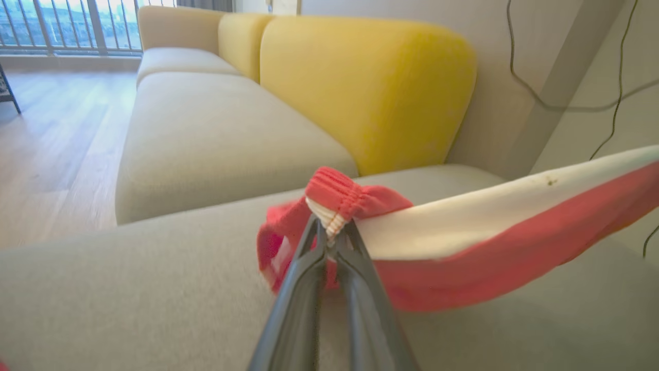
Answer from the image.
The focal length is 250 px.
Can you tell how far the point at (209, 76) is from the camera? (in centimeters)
around 124.3 centimetres
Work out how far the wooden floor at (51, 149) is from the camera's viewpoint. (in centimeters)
around 116.4 centimetres
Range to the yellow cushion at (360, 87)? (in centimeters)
around 71.8 centimetres
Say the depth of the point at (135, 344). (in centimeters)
around 19.8 centimetres
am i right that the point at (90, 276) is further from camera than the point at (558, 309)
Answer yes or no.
no
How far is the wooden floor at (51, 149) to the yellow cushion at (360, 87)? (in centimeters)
around 152.4 centimetres
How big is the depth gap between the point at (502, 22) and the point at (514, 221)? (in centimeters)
around 52.8 centimetres
